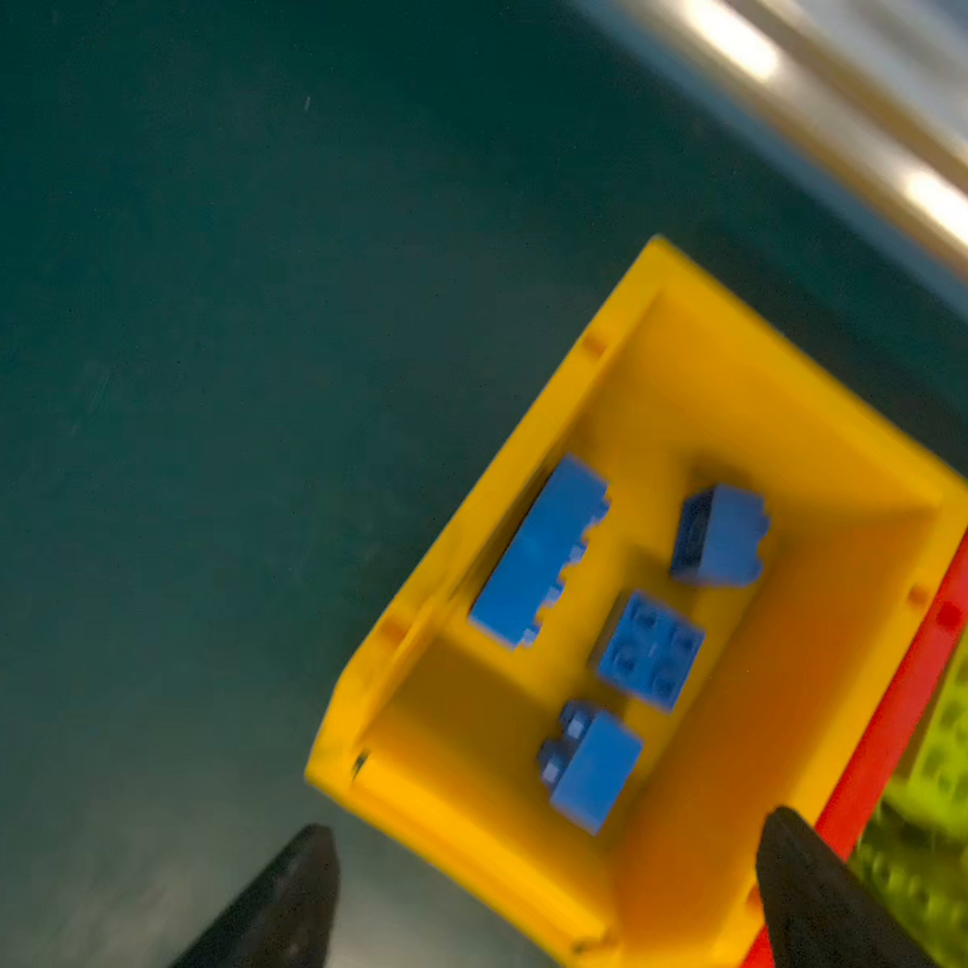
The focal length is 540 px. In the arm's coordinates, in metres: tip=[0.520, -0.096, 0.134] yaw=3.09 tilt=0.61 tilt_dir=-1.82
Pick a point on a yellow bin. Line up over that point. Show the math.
Yellow bin: pixel (779, 420)
Spot straight below the gripper: (492, 705)
Offset right in the picture ~ 0.086 m
Offset up in the picture ~ 0.089 m
Picture right, in the arm's axes = (cos(yaw), sin(yaw)) = (cos(3.09), sin(3.09)) = (-0.999, 0.052)
Picture up, in the arm's axes = (-sin(yaw), cos(yaw)) = (-0.052, -0.999)
Move = offset right * picture right + offset up * picture up = 0.086 * (-0.999, 0.052) + 0.089 * (-0.052, -0.999) = (-0.091, -0.084) m
Goal = tip + move = (0.520, -0.096) + (-0.091, -0.084) = (0.429, -0.180) m
Distance to move = sqrt((-0.091)**2 + (-0.084)**2) = 0.124 m
Already lined up (within 0.02 m)? 0.124 >= 0.02, so no
